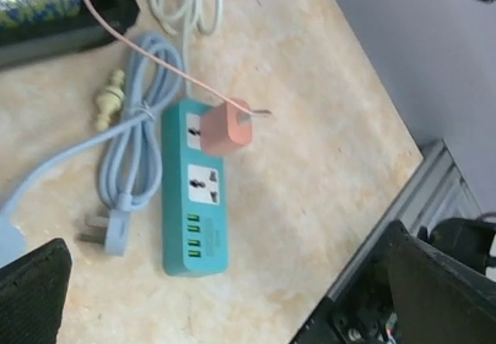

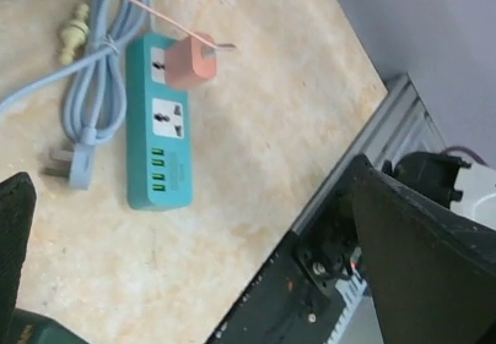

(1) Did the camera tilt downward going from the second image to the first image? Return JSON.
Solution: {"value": "no"}
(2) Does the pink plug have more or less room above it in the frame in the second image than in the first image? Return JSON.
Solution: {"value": "less"}
